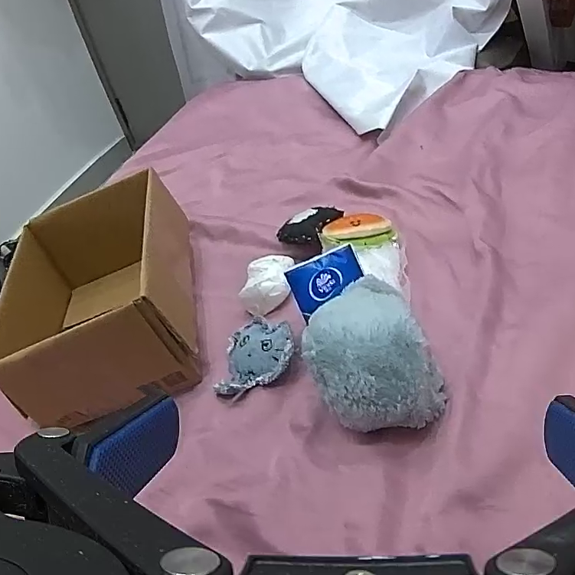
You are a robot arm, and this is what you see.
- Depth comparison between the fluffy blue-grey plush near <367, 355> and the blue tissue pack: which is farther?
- The blue tissue pack
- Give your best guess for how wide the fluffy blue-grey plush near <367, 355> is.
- Roughly 6.7 centimetres
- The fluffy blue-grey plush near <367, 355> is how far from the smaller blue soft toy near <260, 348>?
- Roughly 11.5 centimetres
